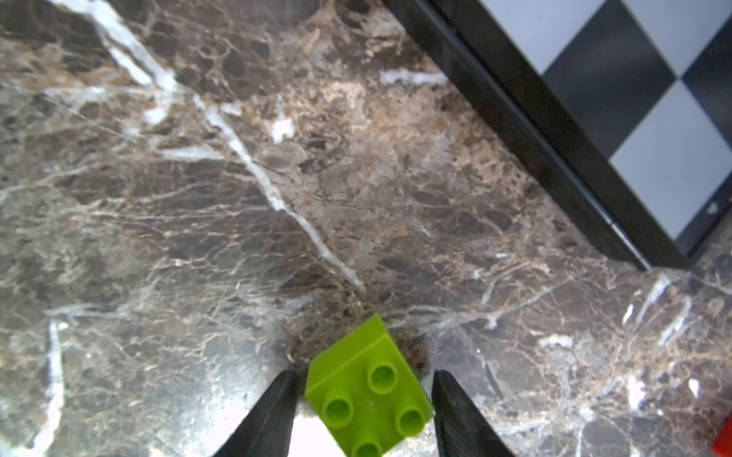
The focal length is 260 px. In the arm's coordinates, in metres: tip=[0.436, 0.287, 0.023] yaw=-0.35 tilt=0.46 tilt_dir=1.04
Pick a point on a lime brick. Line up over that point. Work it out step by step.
Lime brick: pixel (368, 392)
Where the gripper would land: (363, 381)
Gap right in the image ~ 0.000 m
Gap up in the image ~ 0.003 m
Image right, in the arm's axes = (cos(yaw), sin(yaw)) = (cos(-0.35), sin(-0.35)) = (0.939, -0.343)
Image up, in the arm's axes = (-sin(yaw), cos(yaw)) = (0.343, 0.939)
Move = gap right * image right + gap up * image up = 0.000 * (0.939, -0.343) + 0.003 * (0.343, 0.939) = (0.001, 0.003) m
Goal = tip + move = (0.436, 0.287) + (0.001, 0.003) = (0.437, 0.290) m
Length of the move = sqrt(0.001**2 + 0.003**2) = 0.003 m
Already lined up (within 0.02 m)? 0.003 < 0.02, so yes
